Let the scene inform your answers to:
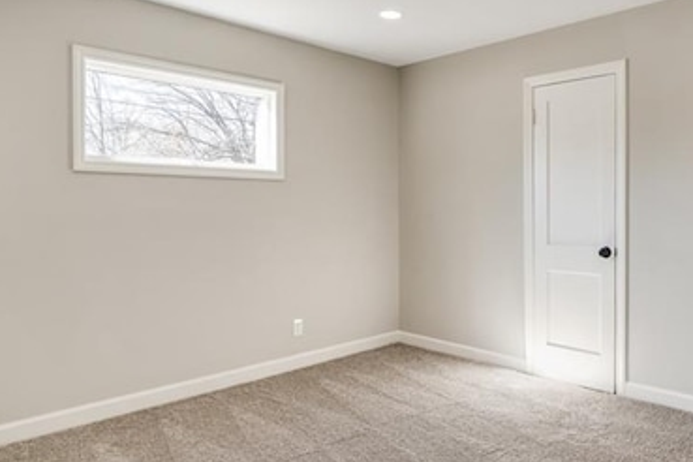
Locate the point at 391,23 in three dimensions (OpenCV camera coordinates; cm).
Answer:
(33, -146, 394)

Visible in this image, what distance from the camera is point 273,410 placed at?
3680 millimetres

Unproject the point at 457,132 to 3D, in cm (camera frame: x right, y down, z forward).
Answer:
(94, -83, 464)

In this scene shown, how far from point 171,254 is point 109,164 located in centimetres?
67

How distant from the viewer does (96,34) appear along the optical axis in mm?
3589

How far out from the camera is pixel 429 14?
12.2ft

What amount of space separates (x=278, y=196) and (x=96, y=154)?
1.24 meters

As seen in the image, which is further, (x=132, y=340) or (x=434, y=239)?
(x=434, y=239)

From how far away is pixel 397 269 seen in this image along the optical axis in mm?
5234

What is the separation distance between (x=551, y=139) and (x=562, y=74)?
473 mm

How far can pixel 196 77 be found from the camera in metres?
4.02

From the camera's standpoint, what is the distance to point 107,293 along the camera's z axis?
12.1ft

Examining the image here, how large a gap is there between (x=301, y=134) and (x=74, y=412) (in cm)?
233

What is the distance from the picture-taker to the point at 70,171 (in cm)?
353

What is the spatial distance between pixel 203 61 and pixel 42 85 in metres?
0.98

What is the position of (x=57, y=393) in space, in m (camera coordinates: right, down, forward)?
(-1.57, 0.89, 3.52)

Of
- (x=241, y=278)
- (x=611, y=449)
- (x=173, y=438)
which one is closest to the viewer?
(x=611, y=449)

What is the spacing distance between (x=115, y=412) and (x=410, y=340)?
240 cm

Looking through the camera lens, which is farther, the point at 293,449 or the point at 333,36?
the point at 333,36

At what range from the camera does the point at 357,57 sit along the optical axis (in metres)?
4.87

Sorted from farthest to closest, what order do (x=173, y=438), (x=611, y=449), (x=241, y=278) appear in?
1. (x=241, y=278)
2. (x=173, y=438)
3. (x=611, y=449)

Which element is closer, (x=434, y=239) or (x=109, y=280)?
(x=109, y=280)

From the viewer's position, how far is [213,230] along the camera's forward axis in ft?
13.4
